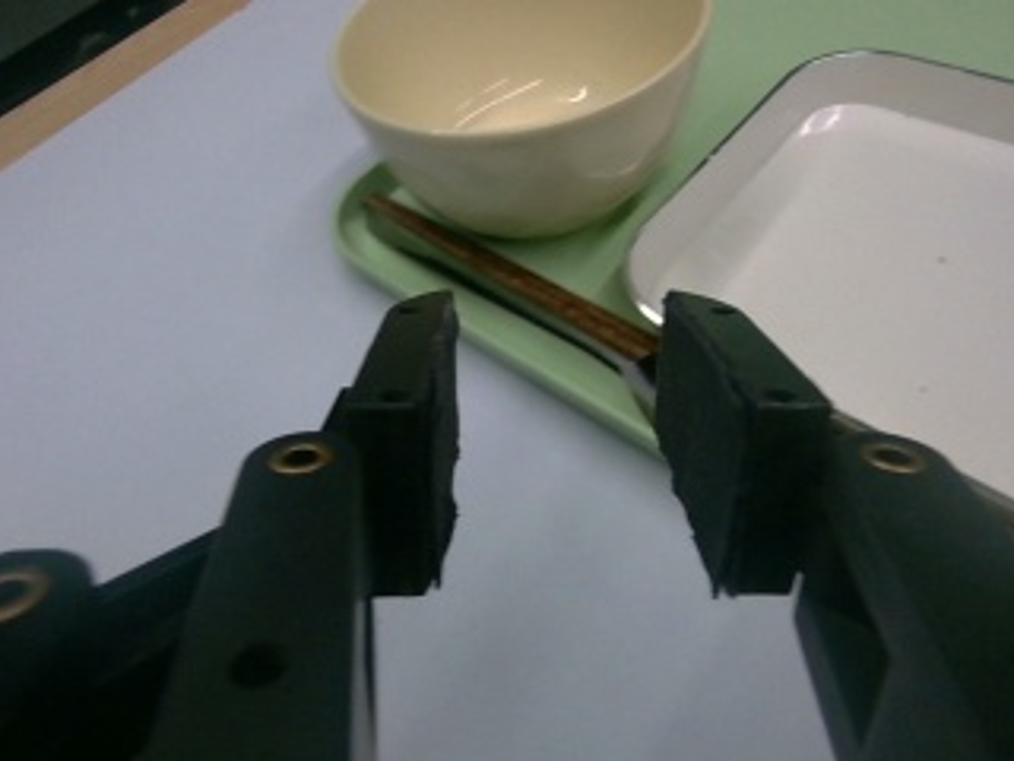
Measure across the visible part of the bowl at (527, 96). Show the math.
True size ≈ 9.7 cm
Edges: (356, 118), (676, 118)
Size in the image = 676 − 356 = 320 px
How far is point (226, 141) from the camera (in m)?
0.330
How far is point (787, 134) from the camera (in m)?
0.267
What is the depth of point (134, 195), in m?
0.316
